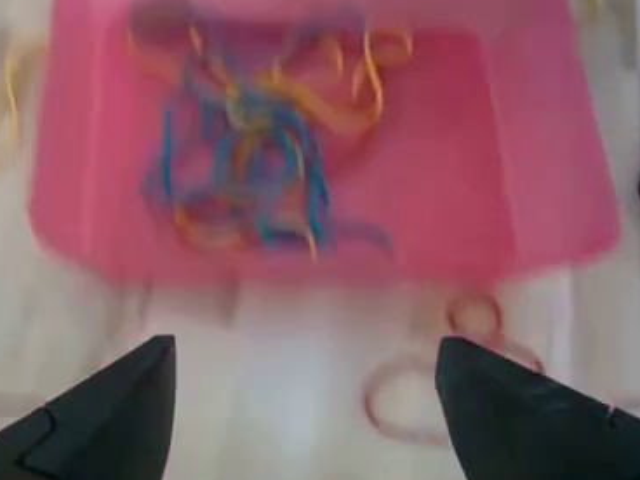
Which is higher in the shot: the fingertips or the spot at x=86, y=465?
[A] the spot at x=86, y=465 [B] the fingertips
B
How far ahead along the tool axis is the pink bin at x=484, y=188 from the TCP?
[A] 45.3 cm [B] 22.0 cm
B
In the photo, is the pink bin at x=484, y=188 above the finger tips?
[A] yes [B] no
A
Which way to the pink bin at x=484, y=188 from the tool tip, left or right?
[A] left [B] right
B
